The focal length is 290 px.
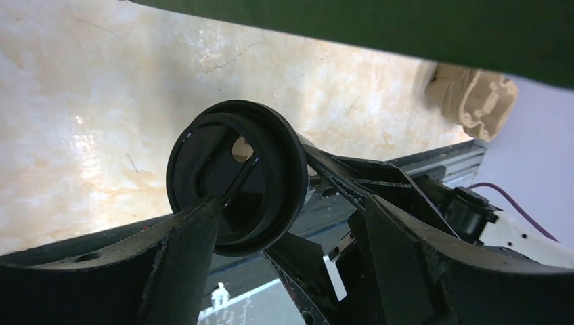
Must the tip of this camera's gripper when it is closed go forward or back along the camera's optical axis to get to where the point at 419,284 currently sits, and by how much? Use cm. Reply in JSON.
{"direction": "back", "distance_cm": 6.4}

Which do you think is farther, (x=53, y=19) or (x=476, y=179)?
(x=476, y=179)

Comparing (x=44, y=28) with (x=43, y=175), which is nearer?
(x=44, y=28)

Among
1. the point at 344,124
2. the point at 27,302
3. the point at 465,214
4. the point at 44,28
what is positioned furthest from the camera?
the point at 465,214

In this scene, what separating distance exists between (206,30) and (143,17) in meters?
0.05

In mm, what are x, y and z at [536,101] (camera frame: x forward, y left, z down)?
(655, -555, -139)

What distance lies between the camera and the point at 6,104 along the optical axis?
0.18 meters

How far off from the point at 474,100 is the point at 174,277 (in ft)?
1.69

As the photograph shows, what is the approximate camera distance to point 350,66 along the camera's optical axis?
0.35 metres

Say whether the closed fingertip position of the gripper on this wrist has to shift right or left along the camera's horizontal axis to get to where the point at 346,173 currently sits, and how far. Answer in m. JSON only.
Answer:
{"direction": "right", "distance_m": 0.034}

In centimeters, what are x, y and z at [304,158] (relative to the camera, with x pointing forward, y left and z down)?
(16.1, -0.7, -0.3)

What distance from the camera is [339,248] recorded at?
0.790ft

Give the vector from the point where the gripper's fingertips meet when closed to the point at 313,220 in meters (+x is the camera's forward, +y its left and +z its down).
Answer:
(0.274, -0.031, 0.064)

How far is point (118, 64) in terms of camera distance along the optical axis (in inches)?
8.19

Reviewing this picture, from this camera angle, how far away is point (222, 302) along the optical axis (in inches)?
14.59

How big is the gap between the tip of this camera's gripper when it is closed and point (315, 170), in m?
0.04

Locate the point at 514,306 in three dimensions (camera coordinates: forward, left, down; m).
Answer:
(0.053, -0.040, 0.026)

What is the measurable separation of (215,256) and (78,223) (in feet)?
0.48

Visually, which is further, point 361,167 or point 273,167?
point 361,167

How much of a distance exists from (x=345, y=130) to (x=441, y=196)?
260mm

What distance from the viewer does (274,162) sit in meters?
0.15

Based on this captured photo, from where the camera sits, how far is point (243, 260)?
367 mm

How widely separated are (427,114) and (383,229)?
0.45 m

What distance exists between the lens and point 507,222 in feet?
1.42

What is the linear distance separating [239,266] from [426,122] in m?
0.39

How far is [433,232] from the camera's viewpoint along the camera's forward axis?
0.09 meters

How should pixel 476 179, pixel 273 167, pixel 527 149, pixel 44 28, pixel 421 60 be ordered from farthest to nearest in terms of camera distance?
pixel 476 179
pixel 527 149
pixel 421 60
pixel 44 28
pixel 273 167
